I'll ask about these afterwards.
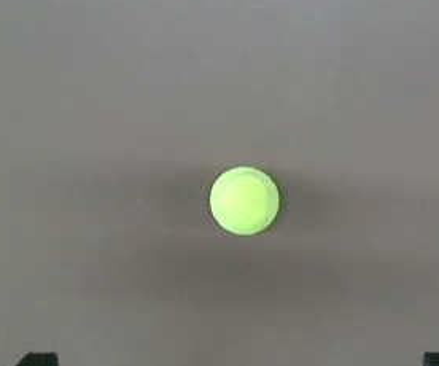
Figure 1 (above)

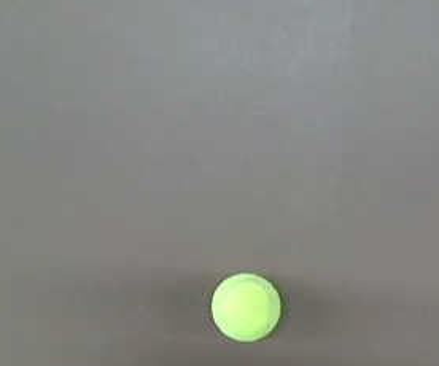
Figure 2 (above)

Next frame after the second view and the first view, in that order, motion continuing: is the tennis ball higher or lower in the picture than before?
Higher
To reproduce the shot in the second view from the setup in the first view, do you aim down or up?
Up
